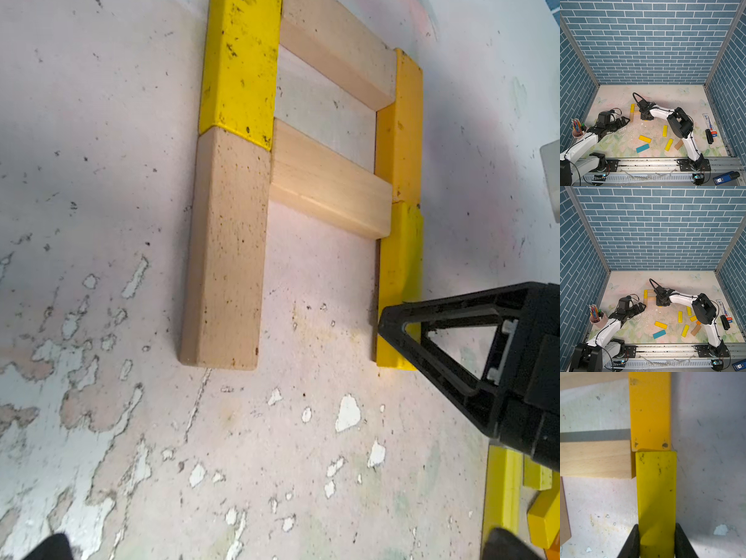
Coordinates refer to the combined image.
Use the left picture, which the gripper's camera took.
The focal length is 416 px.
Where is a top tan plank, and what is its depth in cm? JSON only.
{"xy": [332, 37], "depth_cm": 21.4}
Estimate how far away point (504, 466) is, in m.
0.324
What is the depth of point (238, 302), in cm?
16.7
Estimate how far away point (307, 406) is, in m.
0.206
